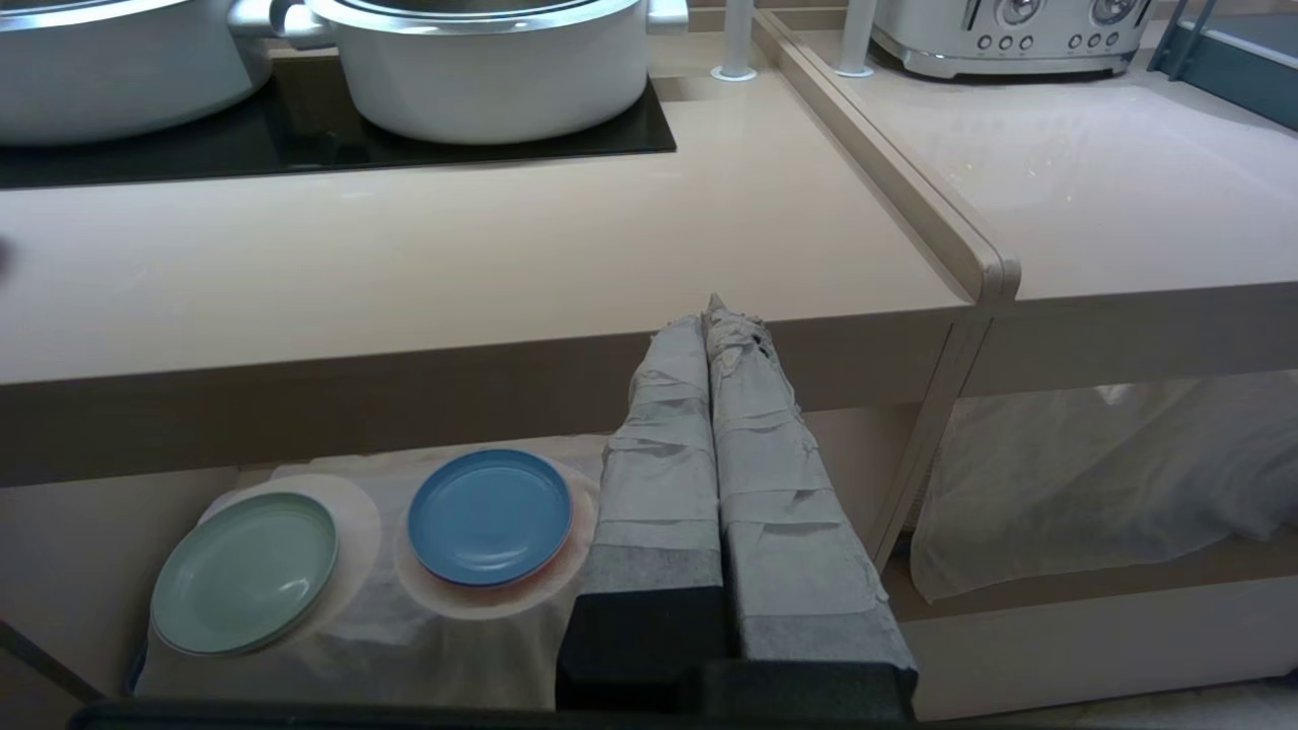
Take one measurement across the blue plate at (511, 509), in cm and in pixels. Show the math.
Real size ≈ 18.7 cm
Opposite edges: (411, 543), (568, 491)
Apparent size = sqrt((568 - 411)^2 + (543 - 491)^2) = 165 px
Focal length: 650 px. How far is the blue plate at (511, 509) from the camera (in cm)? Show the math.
Distance = focal length * real size / apparent size = 650 * 18.7 / 165 = 73.7 cm
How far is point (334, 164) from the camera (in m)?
0.58
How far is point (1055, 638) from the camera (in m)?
0.85
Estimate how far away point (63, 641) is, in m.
0.64
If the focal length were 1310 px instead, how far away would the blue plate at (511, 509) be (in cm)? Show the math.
Distance = focal length * real size / apparent size = 1310 * 18.7 / 165 = 148.5 cm
